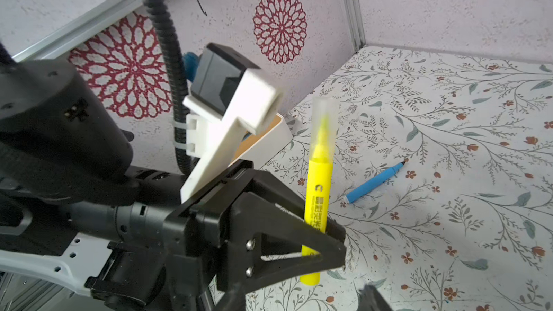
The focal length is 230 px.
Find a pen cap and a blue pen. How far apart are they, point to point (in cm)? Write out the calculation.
Pen cap: pixel (326, 147), depth ≈ 13.9 cm
Blue pen: pixel (374, 182), depth ≈ 40.2 cm
Gap across the image ≈ 11.7 cm
Depth gap = 40.2 - 13.9 = 26.3 cm
Distance = sqrt(gap across the image^2 + depth gap^2) = sqrt(11.7^2 + 26.3^2) = 28.8 cm
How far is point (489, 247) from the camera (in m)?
0.291
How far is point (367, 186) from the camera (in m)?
0.402
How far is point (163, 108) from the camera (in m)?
0.563
